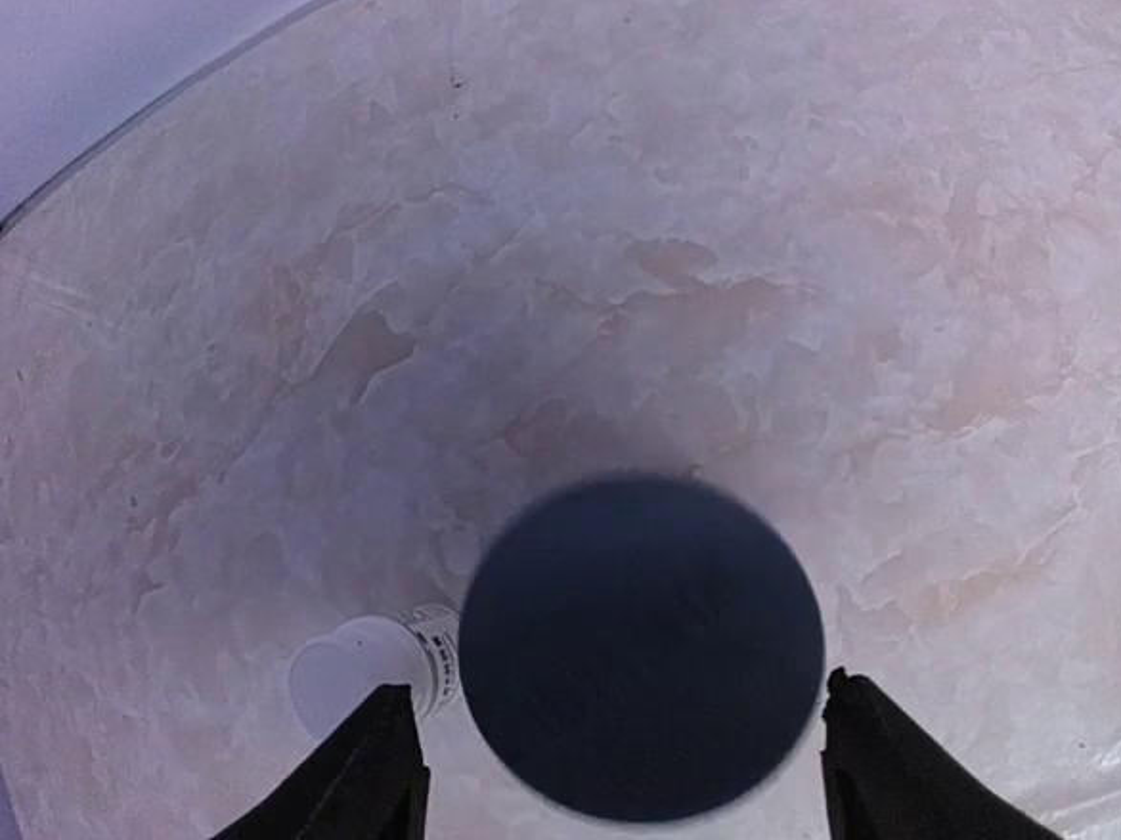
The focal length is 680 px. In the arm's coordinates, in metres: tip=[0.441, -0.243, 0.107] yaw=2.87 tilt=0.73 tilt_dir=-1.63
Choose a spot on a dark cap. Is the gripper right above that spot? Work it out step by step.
Dark cap: pixel (641, 645)
Where the gripper would land: (630, 706)
Gap right in the image ≈ 0.001 m
Gap up in the image ≈ 0.011 m
Image right, in the arm's axes = (cos(yaw), sin(yaw)) = (cos(2.87), sin(2.87)) = (-0.963, 0.268)
Image up, in the arm's axes = (-sin(yaw), cos(yaw)) = (-0.268, -0.963)
Move = gap right × image right + gap up × image up = 0.001 × (-0.963, 0.268) + 0.011 × (-0.268, -0.963) = (-0.004, -0.010) m
Goal = tip + move = (0.441, -0.243) + (-0.004, -0.010) = (0.437, -0.253) m
Length of the move = √((-0.004)² + (-0.010)²) = 0.011 m
Lined up (within 0.02 m)? 0.011 < 0.02, so yes
